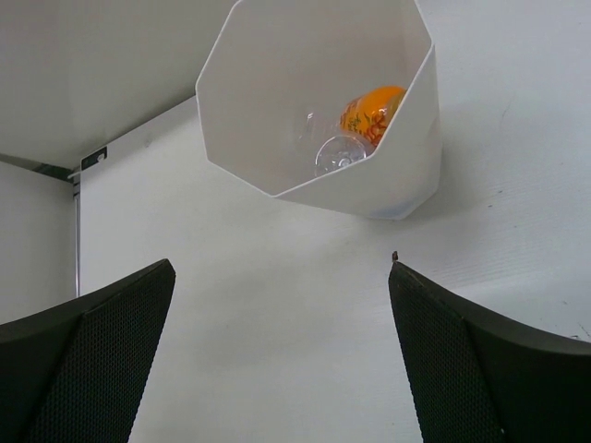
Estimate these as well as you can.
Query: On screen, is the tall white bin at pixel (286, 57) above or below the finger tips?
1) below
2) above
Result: 2
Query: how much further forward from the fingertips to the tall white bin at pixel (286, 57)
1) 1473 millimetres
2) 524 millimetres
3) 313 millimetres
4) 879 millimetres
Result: 3
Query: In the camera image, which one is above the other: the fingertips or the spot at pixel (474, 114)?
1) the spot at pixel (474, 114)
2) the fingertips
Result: 1
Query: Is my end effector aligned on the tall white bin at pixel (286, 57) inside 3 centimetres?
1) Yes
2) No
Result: 2
